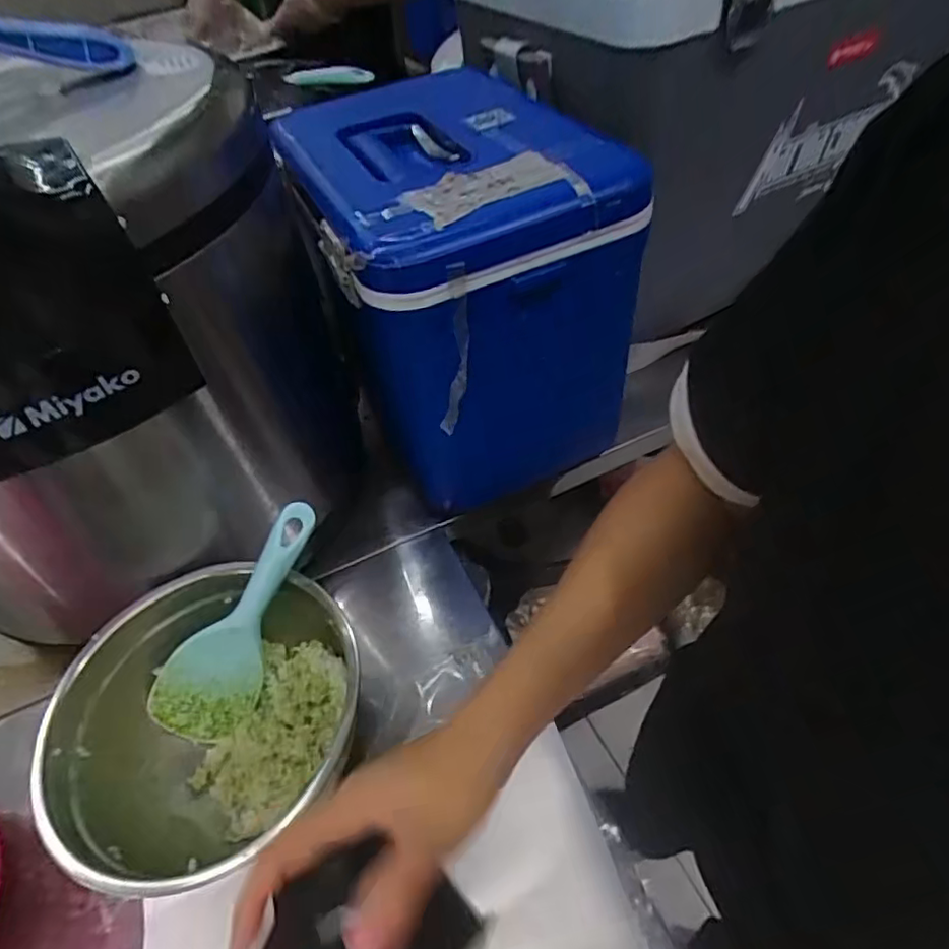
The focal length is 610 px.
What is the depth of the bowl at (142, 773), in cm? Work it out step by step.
Edges: (194, 571), (194, 889)
Real size ≈ 21.3 cm
Apparent size = 889 − 571 = 318 px
Distance from the camera = focal length × real size ÷ apparent size = 610 × 21.3 ÷ 318 = 40.9 cm
